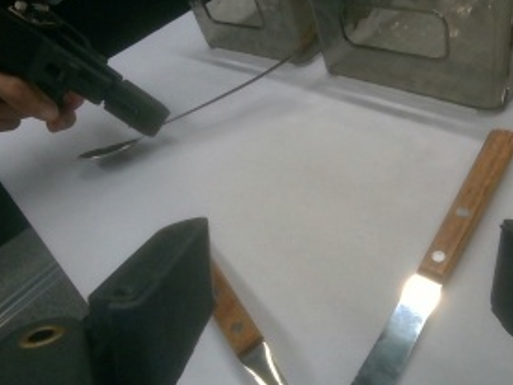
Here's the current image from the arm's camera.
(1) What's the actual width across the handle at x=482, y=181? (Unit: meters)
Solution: About 0.014 m, judging by the image.
